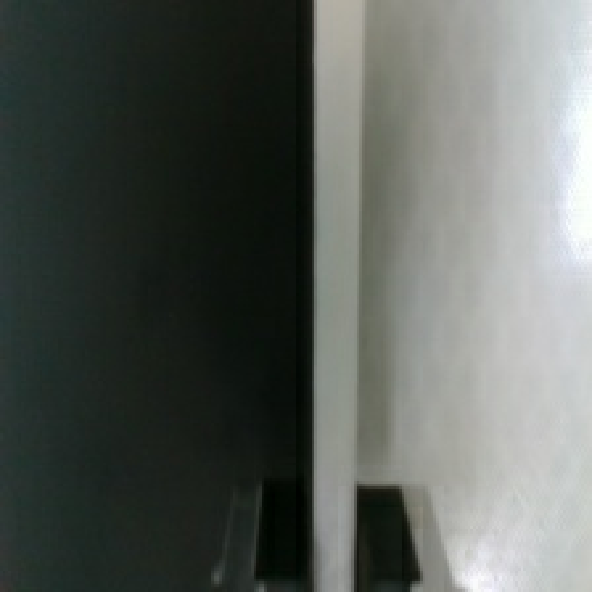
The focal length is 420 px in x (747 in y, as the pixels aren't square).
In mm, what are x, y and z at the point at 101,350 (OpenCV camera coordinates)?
(-51, 9, 108)

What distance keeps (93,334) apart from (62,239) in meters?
0.01

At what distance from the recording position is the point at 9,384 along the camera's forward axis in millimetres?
109

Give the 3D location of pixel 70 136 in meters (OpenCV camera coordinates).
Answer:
(-0.055, -0.021, 0.101)

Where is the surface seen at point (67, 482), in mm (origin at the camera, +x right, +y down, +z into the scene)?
(-63, 29, 113)

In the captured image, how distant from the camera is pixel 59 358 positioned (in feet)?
0.36

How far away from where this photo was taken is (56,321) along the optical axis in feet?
0.35

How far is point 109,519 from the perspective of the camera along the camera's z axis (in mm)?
114

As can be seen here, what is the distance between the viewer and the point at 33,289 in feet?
0.35

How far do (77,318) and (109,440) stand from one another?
0.065ft

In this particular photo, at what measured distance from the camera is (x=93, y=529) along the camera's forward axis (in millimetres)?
115

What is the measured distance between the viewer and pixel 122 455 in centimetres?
11.1

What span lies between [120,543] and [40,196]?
2.17 inches

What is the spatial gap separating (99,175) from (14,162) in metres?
0.02

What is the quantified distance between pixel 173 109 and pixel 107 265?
0.03m

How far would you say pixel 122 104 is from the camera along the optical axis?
9.9cm

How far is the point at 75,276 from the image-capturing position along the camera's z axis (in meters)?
0.11
